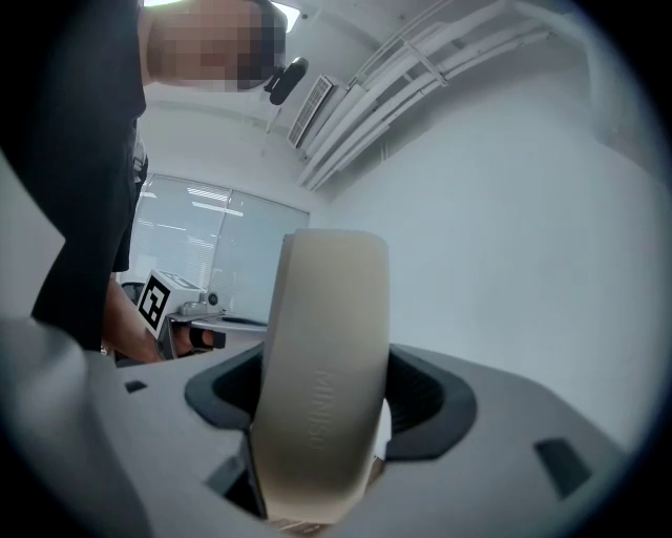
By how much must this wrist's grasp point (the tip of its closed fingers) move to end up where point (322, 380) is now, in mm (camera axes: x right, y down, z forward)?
(1, 6, -34)

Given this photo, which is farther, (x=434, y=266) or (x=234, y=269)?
(x=234, y=269)

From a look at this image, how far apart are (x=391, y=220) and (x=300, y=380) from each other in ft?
4.579

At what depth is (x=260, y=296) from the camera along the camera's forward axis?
1722mm

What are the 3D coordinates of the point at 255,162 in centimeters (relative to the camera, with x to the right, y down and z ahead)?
(-107.1, -142.4, 177.7)

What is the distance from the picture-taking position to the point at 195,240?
139.7 cm

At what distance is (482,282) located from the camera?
0.660 m

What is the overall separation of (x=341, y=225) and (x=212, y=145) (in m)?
2.069

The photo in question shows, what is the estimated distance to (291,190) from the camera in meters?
2.024

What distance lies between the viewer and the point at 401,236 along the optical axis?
3.846ft

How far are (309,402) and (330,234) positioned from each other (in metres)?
0.097

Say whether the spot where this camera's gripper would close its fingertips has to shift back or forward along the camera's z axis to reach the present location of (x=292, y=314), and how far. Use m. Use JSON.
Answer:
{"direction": "back", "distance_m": 0.025}

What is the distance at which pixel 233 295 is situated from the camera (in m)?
1.562

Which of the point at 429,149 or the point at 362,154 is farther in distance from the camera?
the point at 362,154

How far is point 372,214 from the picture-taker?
150.1cm

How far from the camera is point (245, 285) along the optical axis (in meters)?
1.641

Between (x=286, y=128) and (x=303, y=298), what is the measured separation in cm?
273.0

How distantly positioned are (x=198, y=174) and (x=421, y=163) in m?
2.390

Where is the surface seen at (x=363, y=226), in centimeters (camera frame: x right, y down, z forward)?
(29.5, -42.6, 158.7)

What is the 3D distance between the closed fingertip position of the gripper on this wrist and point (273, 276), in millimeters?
1868

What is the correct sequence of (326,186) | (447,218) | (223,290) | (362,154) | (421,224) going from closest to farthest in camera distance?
(447,218) → (421,224) → (223,290) → (362,154) → (326,186)

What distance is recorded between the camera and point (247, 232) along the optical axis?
1698 millimetres

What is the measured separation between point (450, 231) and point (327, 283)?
1.078m

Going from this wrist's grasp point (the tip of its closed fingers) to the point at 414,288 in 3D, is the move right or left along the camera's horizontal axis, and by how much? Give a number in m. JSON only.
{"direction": "right", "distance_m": 0.550}

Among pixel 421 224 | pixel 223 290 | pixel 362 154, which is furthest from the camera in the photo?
pixel 362 154

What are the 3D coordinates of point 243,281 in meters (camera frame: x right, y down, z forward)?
(-1.033, 0.148, 1.633)
